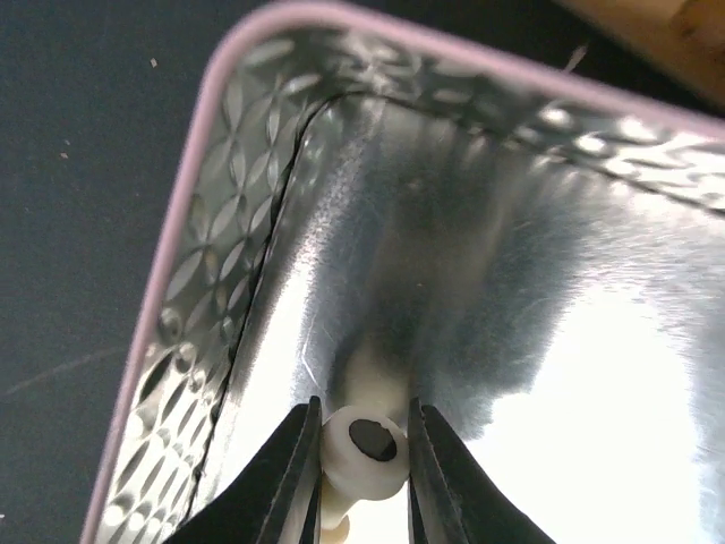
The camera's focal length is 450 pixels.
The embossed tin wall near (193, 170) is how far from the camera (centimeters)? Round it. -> 6 cm.
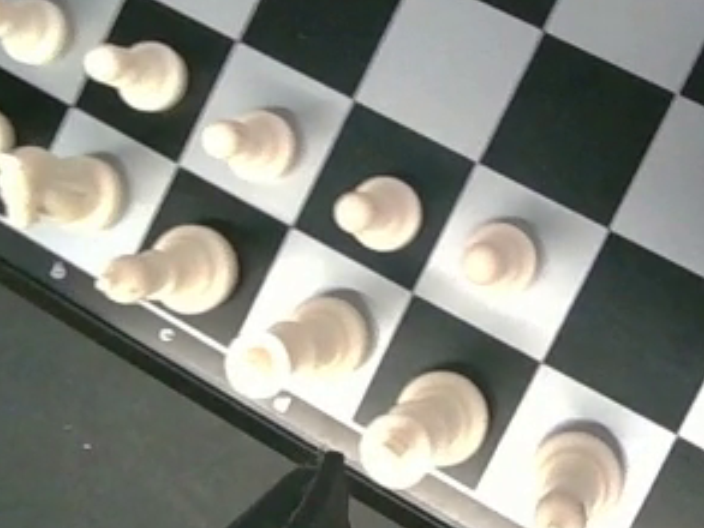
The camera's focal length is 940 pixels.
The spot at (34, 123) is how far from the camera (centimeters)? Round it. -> 24 cm.
